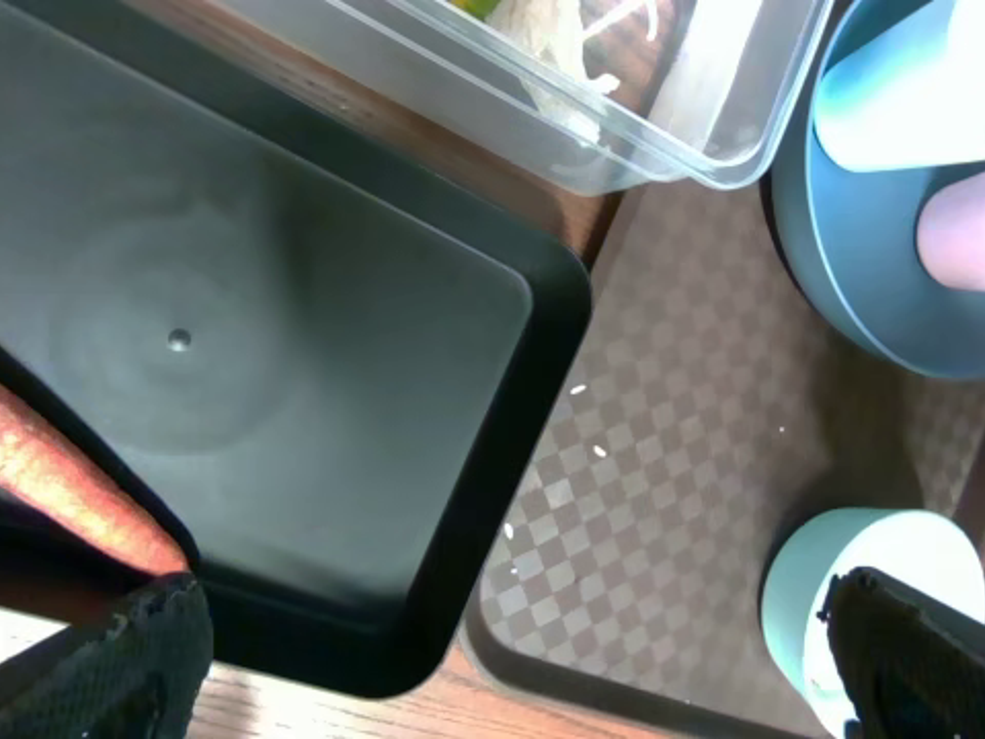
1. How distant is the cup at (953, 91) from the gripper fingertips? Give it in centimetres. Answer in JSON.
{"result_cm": 28.4}
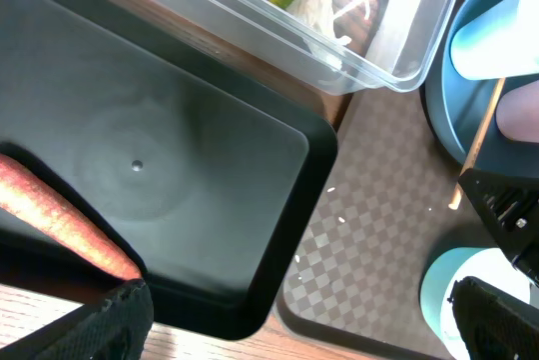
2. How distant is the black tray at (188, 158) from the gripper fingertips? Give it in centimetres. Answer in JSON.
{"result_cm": 19.6}
